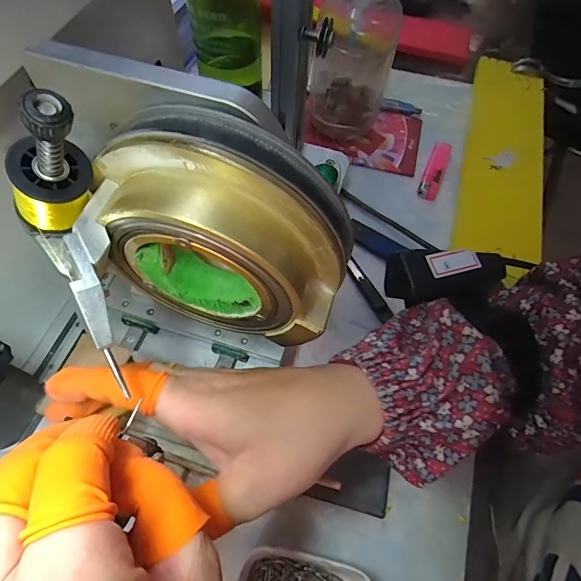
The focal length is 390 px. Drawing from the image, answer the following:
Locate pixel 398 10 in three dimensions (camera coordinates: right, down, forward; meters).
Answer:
(0.094, -0.245, 0.342)

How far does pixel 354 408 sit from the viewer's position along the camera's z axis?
0.179 m

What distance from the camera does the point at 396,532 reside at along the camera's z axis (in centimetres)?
25.9

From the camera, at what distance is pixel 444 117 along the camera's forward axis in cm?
45.1

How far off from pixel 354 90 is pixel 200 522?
428mm

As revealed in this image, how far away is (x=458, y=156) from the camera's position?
16.34 inches

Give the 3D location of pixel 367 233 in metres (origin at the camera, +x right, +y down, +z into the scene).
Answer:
(0.073, -0.054, 0.369)

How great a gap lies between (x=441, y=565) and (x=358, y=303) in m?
0.191

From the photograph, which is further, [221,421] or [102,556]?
[221,421]

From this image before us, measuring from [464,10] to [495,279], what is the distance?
1.757 ft

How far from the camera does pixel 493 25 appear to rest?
1.896 feet

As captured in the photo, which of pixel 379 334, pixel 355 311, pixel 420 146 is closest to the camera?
pixel 379 334

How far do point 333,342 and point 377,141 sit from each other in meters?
0.241

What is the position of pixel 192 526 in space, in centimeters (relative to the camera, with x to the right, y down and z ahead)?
(-3.1, 7.4, 12.2)

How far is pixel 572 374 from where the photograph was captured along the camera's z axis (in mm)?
210

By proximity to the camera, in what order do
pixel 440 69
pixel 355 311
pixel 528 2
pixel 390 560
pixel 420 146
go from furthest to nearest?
pixel 528 2, pixel 440 69, pixel 420 146, pixel 355 311, pixel 390 560

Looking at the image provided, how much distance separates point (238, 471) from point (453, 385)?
0.103 m

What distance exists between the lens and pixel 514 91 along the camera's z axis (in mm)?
455

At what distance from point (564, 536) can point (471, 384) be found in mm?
130

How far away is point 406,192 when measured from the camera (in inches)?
15.60

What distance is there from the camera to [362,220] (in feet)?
1.261

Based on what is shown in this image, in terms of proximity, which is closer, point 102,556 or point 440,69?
point 102,556
